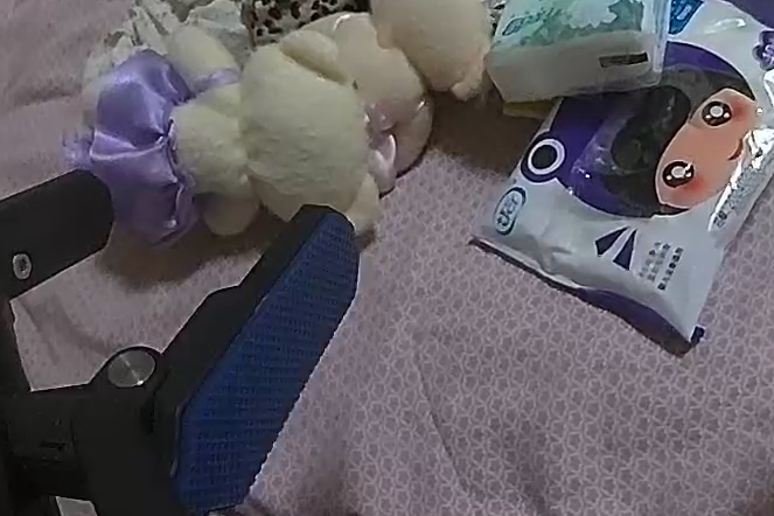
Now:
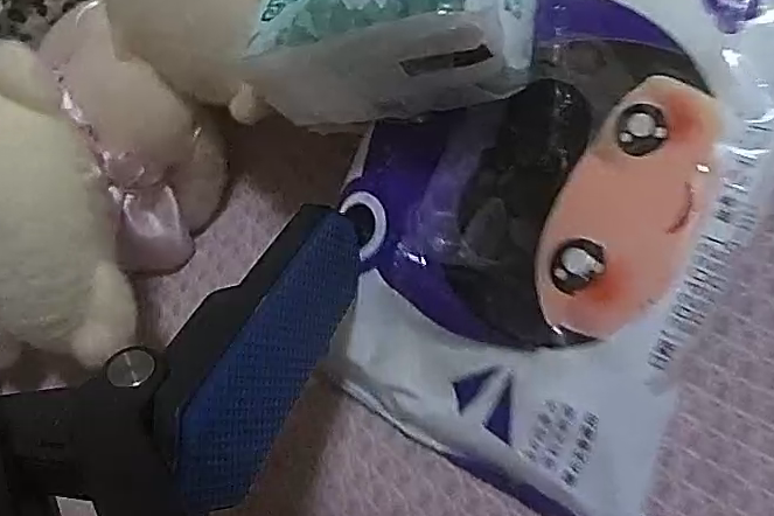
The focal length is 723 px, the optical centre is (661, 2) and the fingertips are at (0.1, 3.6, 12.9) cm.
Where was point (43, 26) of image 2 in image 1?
[291, 25]
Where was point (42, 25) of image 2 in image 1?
[294, 24]
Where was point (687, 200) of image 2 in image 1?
[740, 145]
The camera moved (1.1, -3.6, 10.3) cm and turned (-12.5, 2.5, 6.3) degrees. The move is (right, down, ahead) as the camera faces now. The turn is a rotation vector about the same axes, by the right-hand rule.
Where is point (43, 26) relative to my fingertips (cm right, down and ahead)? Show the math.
Same point in image 1: (291, 25)
Lens distortion: too large to triangulate
Depth ≈ 13.8 cm
Right of the camera ≈ -16.3 cm
Down from the camera ≈ 0.6 cm
From the fingertips = (right, down, depth) - fingertips = (-16.3, 0.6, 13.8) - (0.1, 3.6, 12.9) = (-16.4, -3.0, 0.9) cm
Is that point where the fingertips would close? no
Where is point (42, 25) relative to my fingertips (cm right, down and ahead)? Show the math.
Same point in image 1: (294, 24)
Lens distortion: too large to triangulate
Depth ≈ 13.8 cm
Right of the camera ≈ -16.3 cm
Down from the camera ≈ 0.6 cm
From the fingertips = (right, down, depth) - fingertips = (-16.3, 0.6, 13.8) - (0.1, 3.6, 12.9) = (-16.4, -3.0, 0.9) cm
Is that point where the fingertips would close? no
